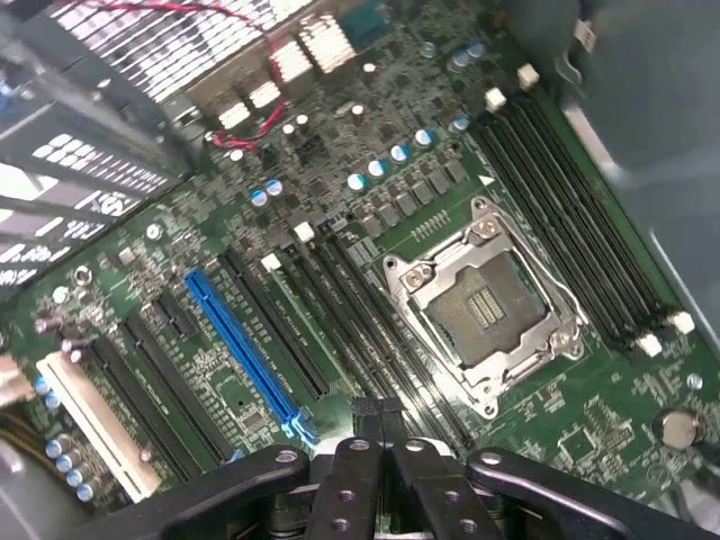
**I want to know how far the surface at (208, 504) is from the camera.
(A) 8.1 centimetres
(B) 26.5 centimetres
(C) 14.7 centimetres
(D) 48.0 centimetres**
A

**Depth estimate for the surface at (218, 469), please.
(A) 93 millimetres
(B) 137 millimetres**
A

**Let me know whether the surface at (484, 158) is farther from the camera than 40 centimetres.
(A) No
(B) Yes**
A

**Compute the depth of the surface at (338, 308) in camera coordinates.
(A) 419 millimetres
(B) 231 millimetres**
B

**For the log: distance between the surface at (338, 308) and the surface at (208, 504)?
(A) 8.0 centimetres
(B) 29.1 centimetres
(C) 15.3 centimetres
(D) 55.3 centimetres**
C

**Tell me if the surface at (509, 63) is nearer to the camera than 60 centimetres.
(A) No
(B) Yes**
B

